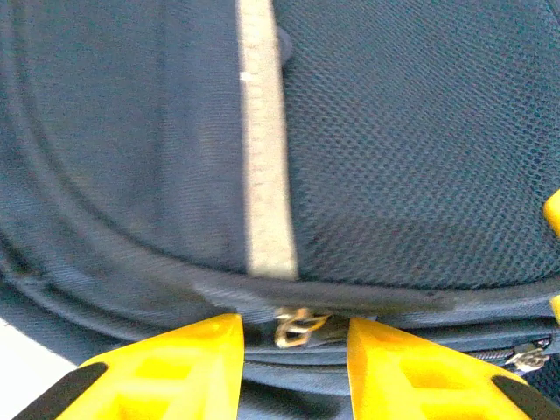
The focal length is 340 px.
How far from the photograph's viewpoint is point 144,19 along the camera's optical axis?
9.4 centimetres

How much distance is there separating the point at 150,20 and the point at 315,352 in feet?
0.343

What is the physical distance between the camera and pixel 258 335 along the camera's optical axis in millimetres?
92

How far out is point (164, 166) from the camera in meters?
0.083

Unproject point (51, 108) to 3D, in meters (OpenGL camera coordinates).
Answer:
(-0.055, 0.024, -0.082)

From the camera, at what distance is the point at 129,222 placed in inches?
3.07

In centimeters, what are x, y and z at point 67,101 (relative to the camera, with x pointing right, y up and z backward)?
(-5.2, 2.6, -8.3)

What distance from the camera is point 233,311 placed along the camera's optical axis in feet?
0.273

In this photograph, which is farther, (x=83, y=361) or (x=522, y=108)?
(x=522, y=108)

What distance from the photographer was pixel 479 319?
10.0cm

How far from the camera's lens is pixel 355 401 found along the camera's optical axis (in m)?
0.082

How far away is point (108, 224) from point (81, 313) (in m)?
0.036

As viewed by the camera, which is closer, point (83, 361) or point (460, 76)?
point (83, 361)

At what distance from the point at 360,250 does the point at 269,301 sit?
0.95 inches

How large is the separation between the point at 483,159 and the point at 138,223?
0.294 ft

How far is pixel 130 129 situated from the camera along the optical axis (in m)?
0.085

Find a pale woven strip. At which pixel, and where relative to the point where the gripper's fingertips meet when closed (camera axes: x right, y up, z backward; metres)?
(264, 175), offset (-0.004, 0.037, 0.014)
